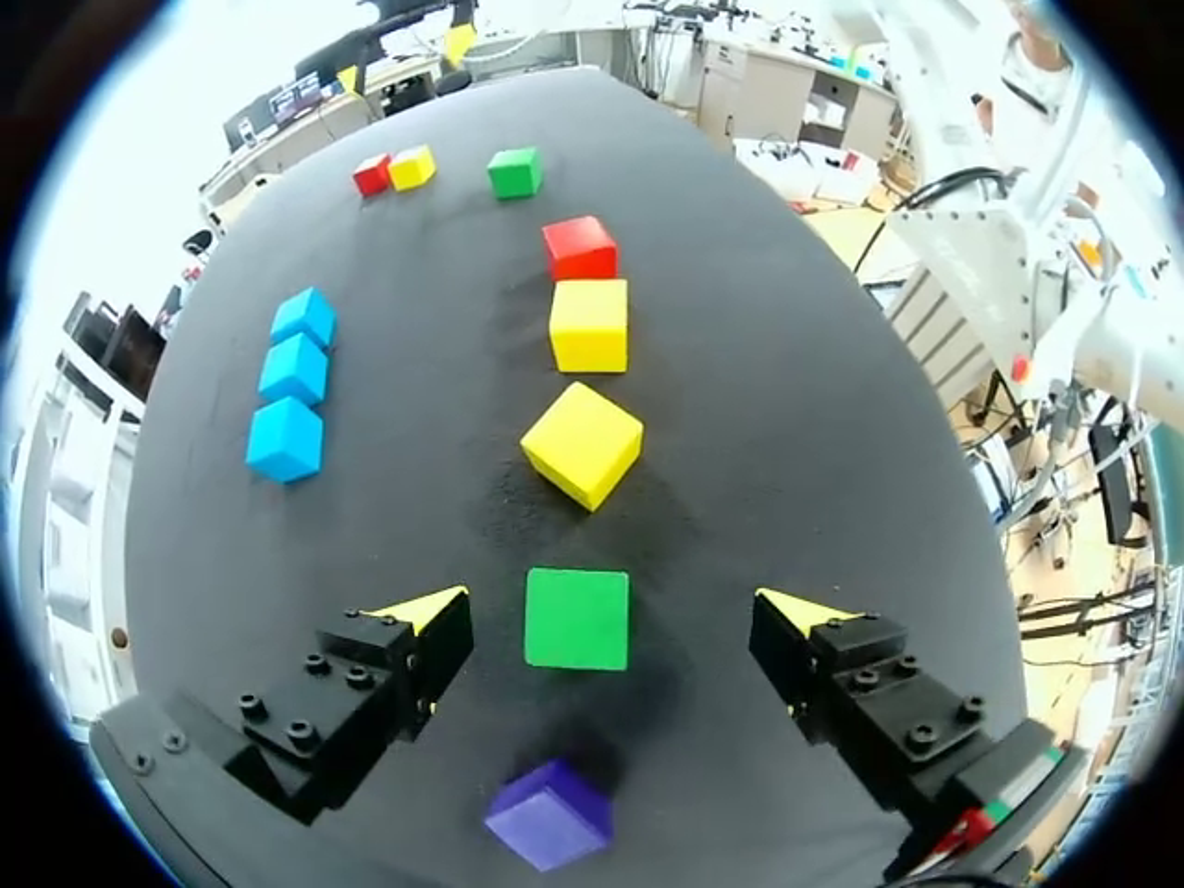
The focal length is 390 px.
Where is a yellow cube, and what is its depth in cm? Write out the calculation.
Location: (589, 309)
Opposite edges: (550, 326), (626, 326)
Size in pixels = 626 − 550 = 76 px
Real size ≈ 3.0 cm
Distance = focal length × real size / size in pixels = 390 × 3.0 / 76 = 15.4 cm
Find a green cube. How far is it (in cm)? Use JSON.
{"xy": [578, 609], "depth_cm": 10.7}
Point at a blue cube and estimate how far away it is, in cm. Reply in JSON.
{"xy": [285, 439], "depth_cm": 13.2}
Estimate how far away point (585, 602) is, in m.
0.108
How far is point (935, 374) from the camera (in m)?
0.386
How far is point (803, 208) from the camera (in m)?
1.471
